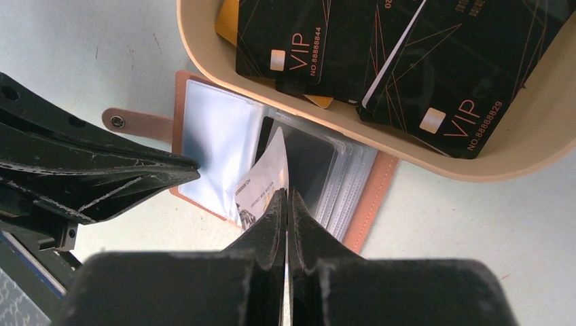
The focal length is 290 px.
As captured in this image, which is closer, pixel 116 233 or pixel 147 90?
pixel 147 90

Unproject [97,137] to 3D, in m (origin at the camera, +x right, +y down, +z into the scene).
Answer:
(-0.119, -0.016, 0.179)

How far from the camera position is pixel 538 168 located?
0.114m

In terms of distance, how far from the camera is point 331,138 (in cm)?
16.2

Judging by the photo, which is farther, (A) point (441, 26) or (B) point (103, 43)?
(B) point (103, 43)

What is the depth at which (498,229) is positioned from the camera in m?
0.162

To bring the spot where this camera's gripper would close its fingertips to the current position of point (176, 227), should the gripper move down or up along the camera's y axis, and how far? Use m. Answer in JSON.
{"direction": "down", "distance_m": 0.040}

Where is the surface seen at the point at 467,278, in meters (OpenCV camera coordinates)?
(0.019, 0.013, 0.032)

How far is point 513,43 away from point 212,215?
218 mm

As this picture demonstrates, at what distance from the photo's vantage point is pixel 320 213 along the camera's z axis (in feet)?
0.588

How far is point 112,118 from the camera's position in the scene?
225 millimetres

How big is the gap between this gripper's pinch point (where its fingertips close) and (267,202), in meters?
0.019

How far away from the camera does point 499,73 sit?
129mm

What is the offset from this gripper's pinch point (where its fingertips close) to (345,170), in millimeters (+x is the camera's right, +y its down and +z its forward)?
(33, -12, 18)

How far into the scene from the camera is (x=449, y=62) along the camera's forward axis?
5.29 inches

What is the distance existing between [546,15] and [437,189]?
92 millimetres

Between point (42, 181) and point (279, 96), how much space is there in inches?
5.79

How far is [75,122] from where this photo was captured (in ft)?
0.578

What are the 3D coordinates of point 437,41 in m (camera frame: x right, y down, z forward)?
(0.068, -0.056, 0.134)

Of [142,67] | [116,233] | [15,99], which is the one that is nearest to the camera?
[15,99]

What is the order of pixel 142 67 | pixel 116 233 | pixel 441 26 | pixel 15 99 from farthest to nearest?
pixel 116 233 → pixel 142 67 → pixel 15 99 → pixel 441 26

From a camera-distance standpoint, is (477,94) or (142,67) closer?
(477,94)

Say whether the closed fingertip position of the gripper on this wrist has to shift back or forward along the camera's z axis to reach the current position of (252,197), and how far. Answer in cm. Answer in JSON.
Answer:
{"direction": "forward", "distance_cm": 2.9}

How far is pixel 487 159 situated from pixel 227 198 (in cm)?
16.4

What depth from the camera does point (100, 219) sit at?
0.206 meters

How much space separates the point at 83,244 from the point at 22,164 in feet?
0.731
